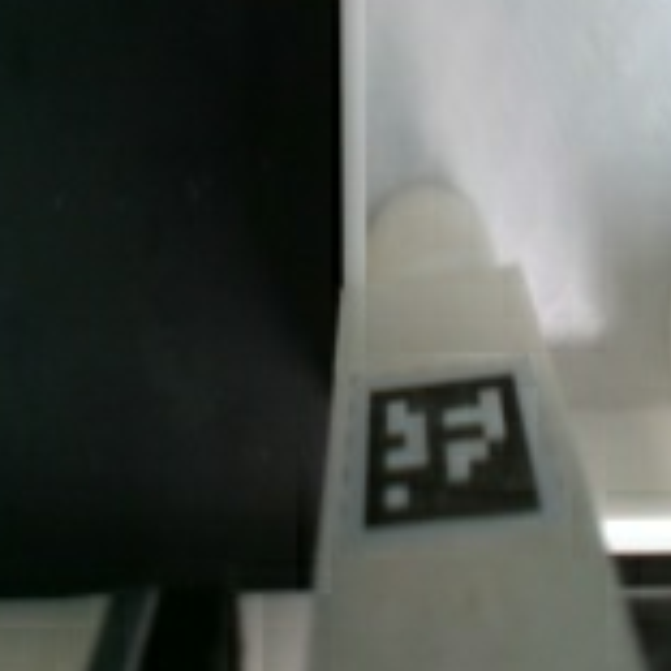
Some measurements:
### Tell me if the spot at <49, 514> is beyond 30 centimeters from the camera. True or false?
false

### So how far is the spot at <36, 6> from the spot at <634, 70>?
approx. 11.8 centimeters

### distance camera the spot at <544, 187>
approx. 13.8 centimeters

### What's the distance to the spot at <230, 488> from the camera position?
approx. 15.6 centimeters

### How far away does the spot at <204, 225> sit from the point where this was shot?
approx. 14.3 centimeters

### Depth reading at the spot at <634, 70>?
approx. 13.2 centimeters

